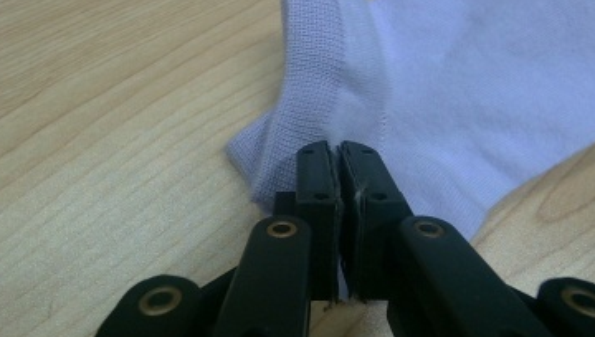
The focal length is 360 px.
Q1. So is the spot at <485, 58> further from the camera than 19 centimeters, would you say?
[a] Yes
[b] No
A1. b

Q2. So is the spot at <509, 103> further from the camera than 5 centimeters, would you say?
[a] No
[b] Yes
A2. b

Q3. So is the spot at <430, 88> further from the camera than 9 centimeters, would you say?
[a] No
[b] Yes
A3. b

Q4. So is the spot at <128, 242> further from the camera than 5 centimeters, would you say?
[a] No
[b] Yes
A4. b

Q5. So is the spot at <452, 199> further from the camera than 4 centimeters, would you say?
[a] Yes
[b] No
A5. a

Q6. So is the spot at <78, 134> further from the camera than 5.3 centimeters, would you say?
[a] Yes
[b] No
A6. a

